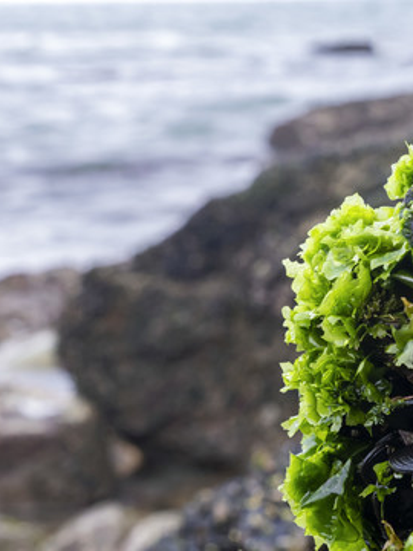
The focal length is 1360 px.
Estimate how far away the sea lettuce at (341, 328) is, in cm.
67.6
